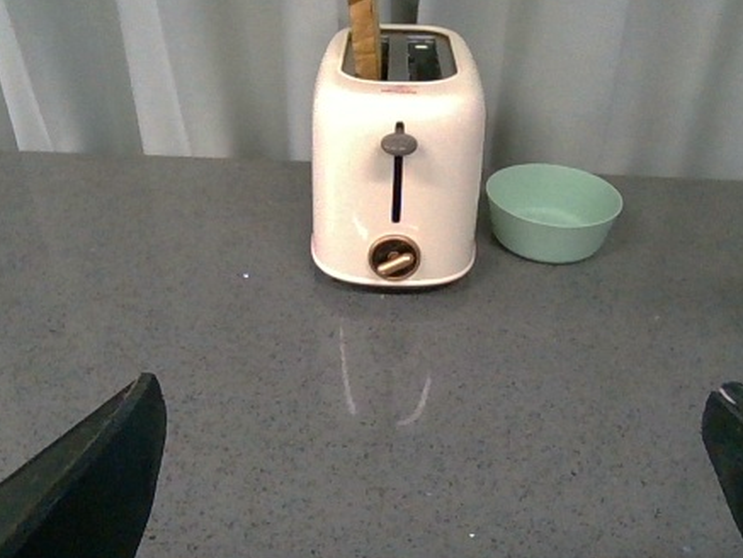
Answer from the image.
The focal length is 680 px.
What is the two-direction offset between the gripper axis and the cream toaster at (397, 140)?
Right 11 millimetres, then down 88 millimetres
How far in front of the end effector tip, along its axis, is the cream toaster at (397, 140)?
About 354 millimetres
